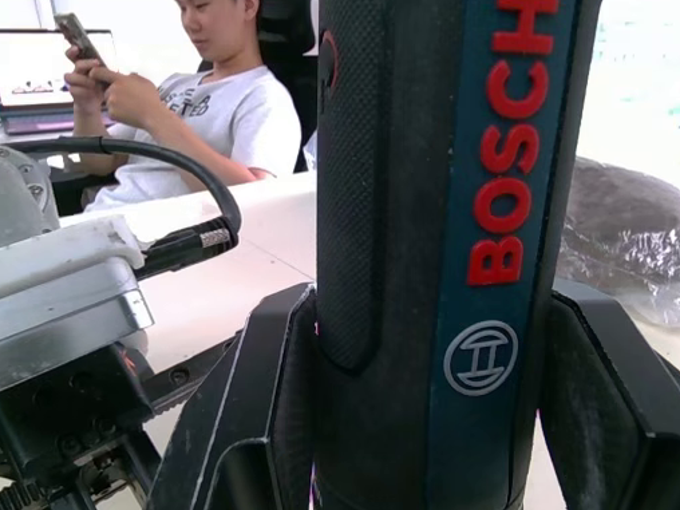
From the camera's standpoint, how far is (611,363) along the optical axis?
0.06m

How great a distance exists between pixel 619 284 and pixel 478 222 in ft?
1.37

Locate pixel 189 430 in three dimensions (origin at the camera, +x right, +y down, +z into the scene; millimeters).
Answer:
(-18, 21, 61)

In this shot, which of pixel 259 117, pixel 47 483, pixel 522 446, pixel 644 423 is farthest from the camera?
pixel 259 117

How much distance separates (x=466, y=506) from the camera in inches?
3.13

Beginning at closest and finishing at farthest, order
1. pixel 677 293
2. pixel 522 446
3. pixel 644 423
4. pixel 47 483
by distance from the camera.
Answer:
pixel 644 423 → pixel 522 446 → pixel 47 483 → pixel 677 293

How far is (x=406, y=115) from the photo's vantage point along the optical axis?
0.06 meters

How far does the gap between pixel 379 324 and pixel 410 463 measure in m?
0.02

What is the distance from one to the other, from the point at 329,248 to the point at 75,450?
0.11 metres

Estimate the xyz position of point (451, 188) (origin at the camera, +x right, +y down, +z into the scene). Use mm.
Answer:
(13, -8, 63)

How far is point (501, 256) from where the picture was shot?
0.219ft

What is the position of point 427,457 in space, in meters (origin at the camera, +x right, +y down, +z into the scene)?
(0.013, 0.029, 0.075)

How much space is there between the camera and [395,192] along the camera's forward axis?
6.5 cm

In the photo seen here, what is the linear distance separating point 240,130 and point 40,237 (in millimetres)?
922

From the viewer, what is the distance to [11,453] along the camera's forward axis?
0.441 ft

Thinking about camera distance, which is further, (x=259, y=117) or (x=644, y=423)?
(x=259, y=117)

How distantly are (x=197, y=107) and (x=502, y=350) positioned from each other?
44.40 inches

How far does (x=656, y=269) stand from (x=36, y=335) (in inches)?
17.14

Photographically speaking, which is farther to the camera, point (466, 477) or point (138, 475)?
point (138, 475)

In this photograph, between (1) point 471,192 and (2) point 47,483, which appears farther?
(2) point 47,483

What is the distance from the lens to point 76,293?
4.89 inches

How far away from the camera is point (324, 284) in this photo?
0.08 meters

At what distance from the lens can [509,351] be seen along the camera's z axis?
7.2cm
